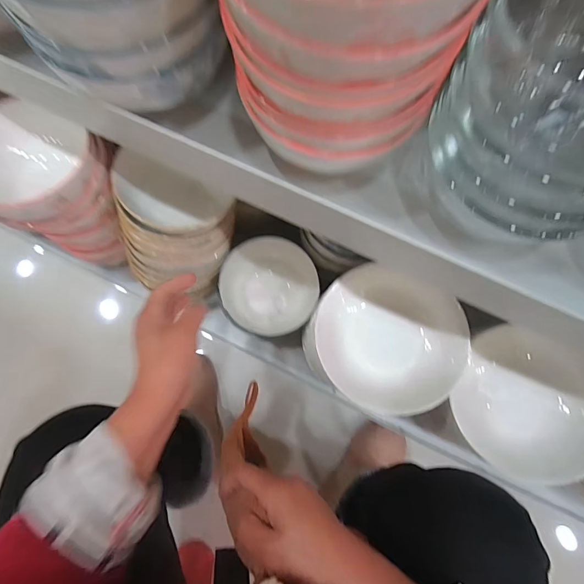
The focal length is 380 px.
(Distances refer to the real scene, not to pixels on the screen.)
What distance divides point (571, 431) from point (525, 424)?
4.4 cm

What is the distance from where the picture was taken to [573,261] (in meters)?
0.32

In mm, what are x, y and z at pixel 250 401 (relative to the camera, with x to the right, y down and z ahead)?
(-52, 135, 476)

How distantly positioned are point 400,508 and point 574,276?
33.0cm

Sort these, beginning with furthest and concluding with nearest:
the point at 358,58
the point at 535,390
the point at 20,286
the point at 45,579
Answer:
the point at 20,286 → the point at 535,390 → the point at 45,579 → the point at 358,58

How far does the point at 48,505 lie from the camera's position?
0.859 ft

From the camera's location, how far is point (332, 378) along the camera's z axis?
44.5 cm

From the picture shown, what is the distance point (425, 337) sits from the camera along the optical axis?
47.5cm

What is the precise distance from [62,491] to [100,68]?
28.8cm

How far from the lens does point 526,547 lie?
35.9 cm

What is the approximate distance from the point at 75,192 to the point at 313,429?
612mm

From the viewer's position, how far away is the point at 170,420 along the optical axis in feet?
1.07

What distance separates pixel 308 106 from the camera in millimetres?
210

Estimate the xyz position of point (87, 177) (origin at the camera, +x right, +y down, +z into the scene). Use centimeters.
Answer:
(-23.7, -13.2, 42.5)

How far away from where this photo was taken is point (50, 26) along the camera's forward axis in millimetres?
209

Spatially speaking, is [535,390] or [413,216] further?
[535,390]

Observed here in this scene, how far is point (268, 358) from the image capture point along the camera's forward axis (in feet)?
2.25

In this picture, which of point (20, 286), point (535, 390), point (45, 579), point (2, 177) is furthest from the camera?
point (20, 286)

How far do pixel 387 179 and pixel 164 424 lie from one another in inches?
10.98

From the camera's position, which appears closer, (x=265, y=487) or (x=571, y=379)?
(x=265, y=487)

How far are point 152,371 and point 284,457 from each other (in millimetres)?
527

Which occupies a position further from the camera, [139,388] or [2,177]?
[2,177]

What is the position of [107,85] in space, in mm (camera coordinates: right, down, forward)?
(-127, -142, 251)
